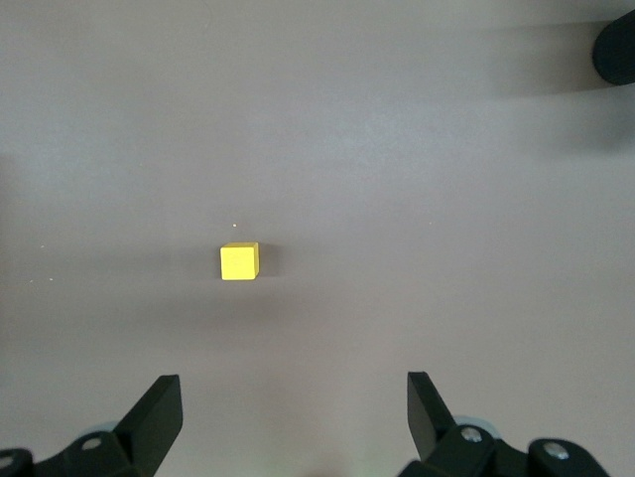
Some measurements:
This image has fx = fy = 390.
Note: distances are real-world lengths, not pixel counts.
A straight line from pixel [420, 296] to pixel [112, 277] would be 50.3 centimeters long.
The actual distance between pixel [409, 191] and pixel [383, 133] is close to 9.8 centimeters.
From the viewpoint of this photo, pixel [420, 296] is 62.9 centimeters away.
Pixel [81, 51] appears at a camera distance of 57.0 centimeters.
